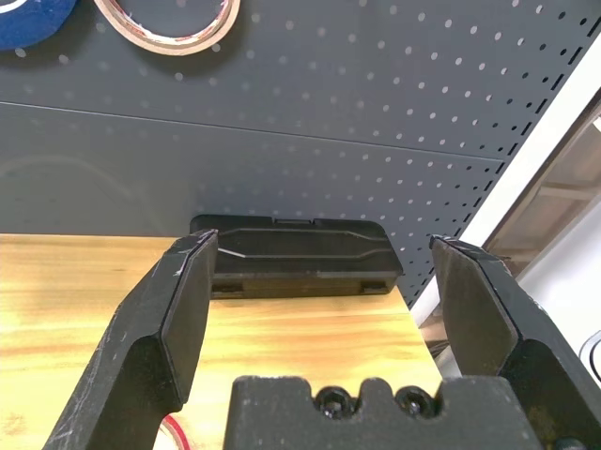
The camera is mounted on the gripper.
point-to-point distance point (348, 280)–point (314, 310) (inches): 1.8
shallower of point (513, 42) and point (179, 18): point (179, 18)
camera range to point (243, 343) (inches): 12.8
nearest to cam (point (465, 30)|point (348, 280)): point (465, 30)
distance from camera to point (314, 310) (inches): 14.6
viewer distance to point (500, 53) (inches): 12.4
